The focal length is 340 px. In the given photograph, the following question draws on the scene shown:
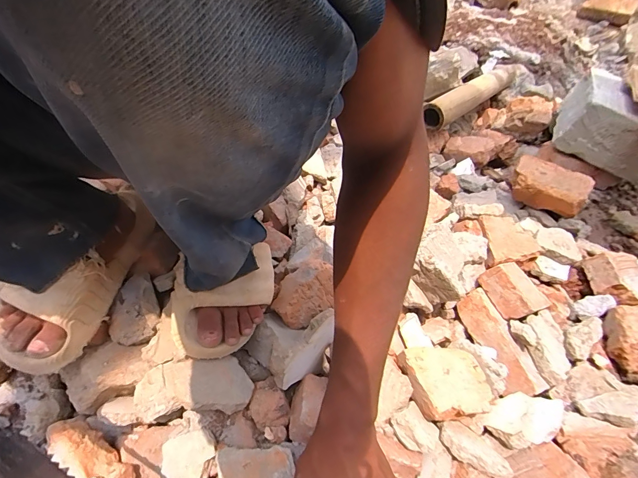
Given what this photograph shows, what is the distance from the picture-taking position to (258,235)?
44.9cm

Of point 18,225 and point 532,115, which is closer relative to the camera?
point 18,225

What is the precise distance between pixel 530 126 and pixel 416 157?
0.689 m

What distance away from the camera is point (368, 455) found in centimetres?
29.0

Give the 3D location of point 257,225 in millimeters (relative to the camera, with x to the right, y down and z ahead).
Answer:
(-85, -18, 458)

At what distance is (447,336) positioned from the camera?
46.6 cm

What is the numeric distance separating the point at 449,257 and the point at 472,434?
0.226 metres

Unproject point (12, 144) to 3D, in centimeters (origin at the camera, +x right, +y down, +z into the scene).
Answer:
(-29.4, -8.9, 31.4)

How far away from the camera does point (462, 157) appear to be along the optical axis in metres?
0.716

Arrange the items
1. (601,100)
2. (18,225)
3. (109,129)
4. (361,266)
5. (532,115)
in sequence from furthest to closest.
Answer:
(532,115)
(601,100)
(18,225)
(361,266)
(109,129)

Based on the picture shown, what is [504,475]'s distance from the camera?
0.366m

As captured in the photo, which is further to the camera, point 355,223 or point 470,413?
point 470,413

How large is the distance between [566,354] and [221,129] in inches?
21.45

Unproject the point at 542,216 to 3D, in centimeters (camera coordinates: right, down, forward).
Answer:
(39.6, -3.8, 62.9)

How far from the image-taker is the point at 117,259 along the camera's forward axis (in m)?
0.463

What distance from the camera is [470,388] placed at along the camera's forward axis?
1.303 feet

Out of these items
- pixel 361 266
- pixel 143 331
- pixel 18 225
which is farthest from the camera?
pixel 143 331

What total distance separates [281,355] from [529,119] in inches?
29.85

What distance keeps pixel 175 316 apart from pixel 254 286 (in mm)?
101

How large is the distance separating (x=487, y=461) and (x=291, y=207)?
43.6cm

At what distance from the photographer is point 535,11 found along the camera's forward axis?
1236 millimetres

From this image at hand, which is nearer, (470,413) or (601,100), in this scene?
(470,413)

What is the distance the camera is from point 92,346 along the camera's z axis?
0.436 m
